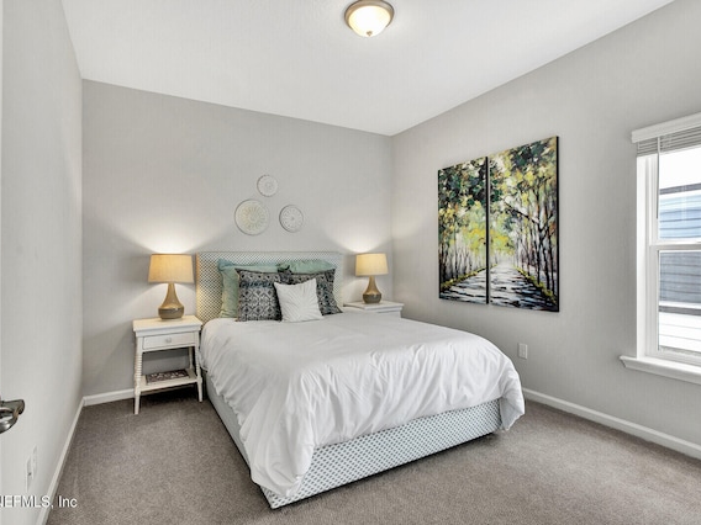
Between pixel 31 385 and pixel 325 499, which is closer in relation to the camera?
pixel 31 385

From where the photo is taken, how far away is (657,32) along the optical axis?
2.50m

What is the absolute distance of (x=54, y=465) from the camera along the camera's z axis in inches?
79.0

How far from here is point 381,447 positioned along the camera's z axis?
82.8 inches

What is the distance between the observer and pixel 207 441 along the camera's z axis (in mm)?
2512

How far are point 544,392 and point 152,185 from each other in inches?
151

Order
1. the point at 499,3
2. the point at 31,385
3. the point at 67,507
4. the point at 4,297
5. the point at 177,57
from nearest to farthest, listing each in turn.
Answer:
the point at 4,297 → the point at 31,385 → the point at 67,507 → the point at 499,3 → the point at 177,57

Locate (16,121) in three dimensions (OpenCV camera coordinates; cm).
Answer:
(-125, -53, 140)

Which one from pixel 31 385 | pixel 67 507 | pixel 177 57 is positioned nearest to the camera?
pixel 31 385

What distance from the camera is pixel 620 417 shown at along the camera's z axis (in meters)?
2.72

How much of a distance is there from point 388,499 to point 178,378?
2066 mm

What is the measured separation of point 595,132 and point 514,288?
1348 mm

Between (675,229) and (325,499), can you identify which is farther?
(675,229)

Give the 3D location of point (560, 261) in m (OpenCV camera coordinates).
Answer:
(1.64, 0.00, 3.06)

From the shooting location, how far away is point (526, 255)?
10.8 feet

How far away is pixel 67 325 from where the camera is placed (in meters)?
2.38

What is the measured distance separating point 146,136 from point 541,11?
10.6 feet

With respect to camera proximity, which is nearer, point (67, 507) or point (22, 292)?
point (22, 292)

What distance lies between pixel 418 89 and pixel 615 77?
1492mm

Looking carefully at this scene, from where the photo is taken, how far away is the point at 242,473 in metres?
2.13

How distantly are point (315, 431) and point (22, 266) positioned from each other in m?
1.41

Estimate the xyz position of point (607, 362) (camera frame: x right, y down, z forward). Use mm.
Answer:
(1825, 715, 2786)

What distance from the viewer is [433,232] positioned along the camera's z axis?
4.28 meters
